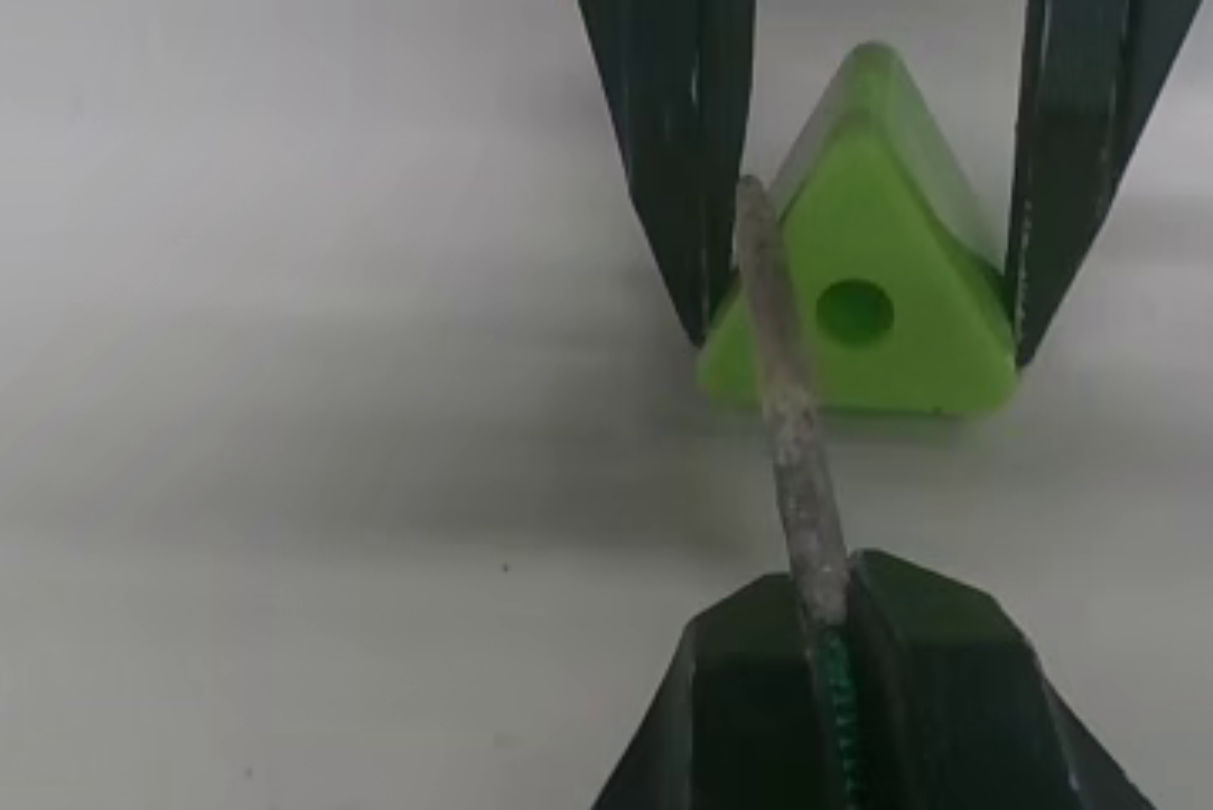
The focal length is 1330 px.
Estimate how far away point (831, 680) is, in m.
0.079
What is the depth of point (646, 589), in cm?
12.3
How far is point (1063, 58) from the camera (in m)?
0.120
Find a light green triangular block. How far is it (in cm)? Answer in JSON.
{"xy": [905, 324], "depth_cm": 12.9}
